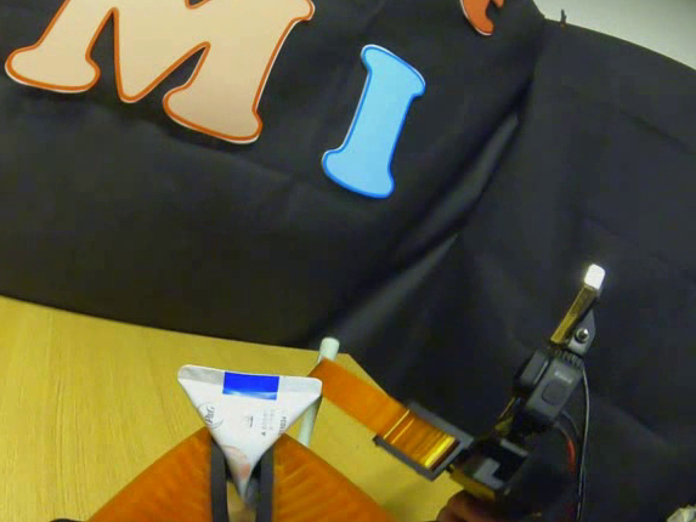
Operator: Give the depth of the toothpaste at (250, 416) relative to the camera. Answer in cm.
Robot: 12.2
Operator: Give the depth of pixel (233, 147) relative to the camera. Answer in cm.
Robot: 50.8
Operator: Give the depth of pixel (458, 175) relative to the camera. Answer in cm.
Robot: 82.9
